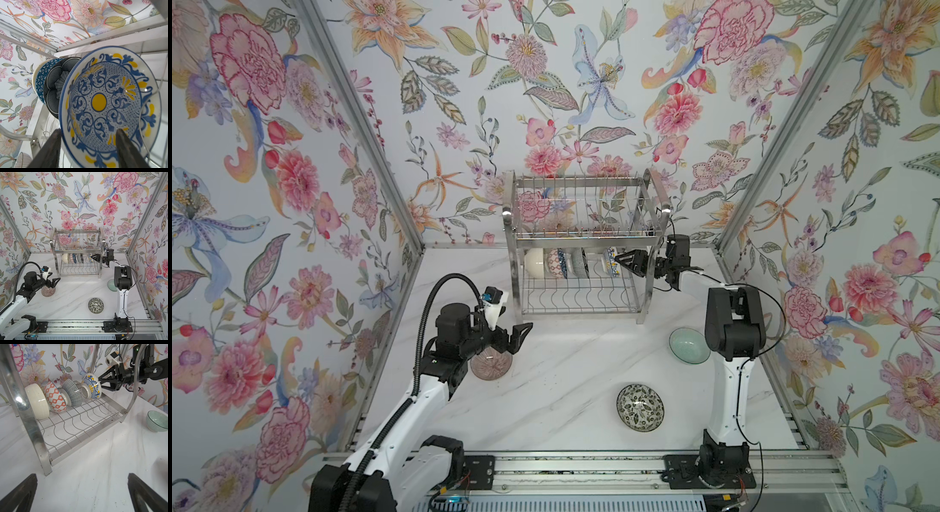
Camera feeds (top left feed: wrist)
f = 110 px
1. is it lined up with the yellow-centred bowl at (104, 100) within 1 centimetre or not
No
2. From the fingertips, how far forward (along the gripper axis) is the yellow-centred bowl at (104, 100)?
About 1.9 inches, forward only.
